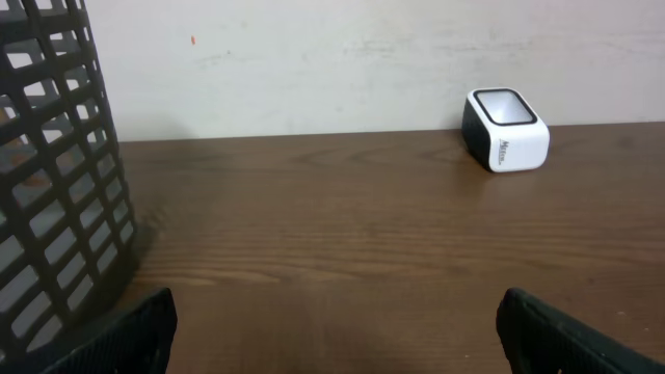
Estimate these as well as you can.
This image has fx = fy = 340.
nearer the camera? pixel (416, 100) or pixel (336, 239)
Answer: pixel (336, 239)
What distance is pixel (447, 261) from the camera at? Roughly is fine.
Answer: approx. 34cm
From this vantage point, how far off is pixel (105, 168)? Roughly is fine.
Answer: approx. 27cm
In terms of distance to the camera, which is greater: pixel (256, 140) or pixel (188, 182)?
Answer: pixel (256, 140)
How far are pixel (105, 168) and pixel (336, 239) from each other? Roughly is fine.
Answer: approx. 22cm
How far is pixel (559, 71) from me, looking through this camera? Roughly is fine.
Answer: approx. 56cm
